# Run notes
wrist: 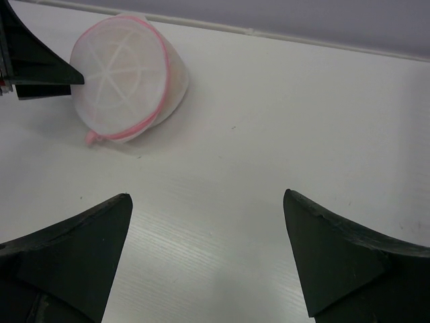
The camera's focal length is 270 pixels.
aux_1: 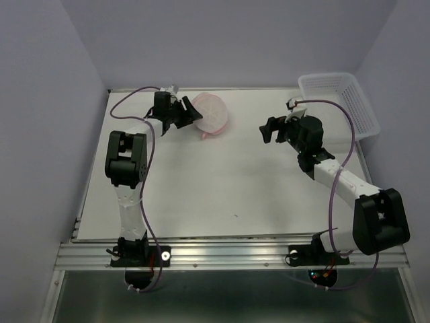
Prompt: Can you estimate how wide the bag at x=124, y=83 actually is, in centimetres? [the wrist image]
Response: 16.1

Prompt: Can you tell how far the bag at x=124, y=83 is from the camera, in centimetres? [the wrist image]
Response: 34.2

